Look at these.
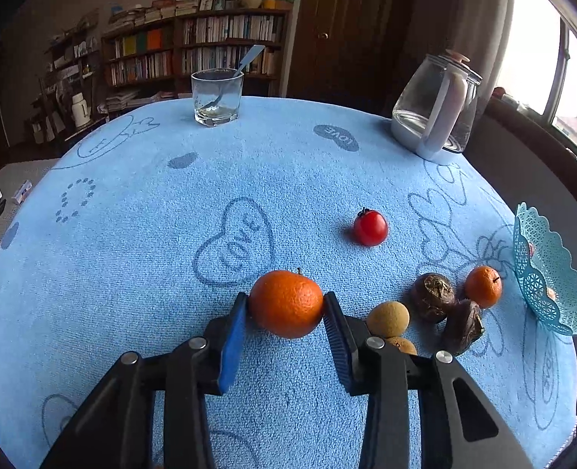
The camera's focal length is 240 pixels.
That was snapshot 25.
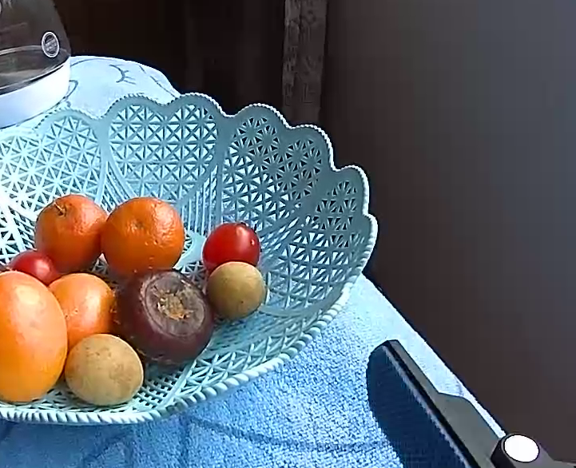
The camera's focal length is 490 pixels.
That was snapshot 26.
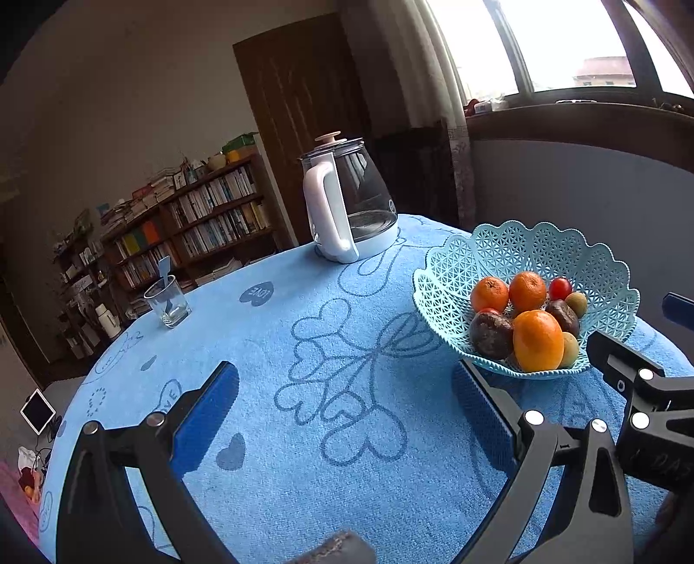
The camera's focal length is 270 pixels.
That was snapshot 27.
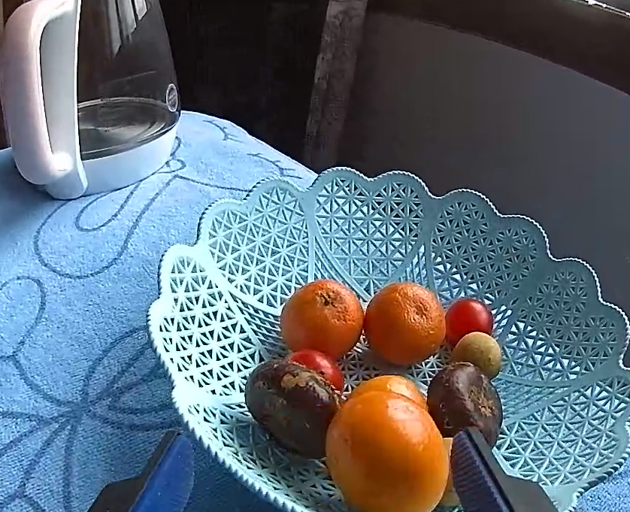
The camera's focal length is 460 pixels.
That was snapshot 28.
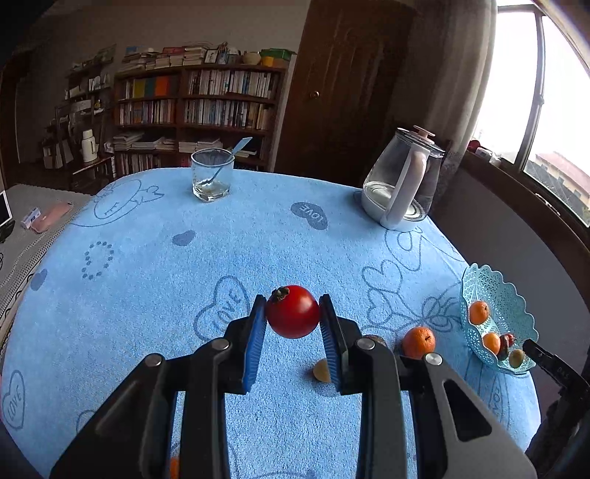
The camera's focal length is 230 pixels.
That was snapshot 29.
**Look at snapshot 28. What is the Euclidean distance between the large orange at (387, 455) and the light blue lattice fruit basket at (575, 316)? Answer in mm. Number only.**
145

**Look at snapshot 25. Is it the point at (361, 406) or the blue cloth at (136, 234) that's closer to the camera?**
point at (361, 406)

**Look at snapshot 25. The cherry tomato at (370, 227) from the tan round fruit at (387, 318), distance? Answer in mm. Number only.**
75

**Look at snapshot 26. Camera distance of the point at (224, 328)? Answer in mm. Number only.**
210

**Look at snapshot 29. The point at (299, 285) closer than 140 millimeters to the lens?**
no

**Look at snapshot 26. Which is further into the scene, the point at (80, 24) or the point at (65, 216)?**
point at (80, 24)

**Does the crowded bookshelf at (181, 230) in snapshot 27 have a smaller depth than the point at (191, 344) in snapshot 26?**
no

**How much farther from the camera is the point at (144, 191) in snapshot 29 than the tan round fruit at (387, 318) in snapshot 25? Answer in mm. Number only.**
217

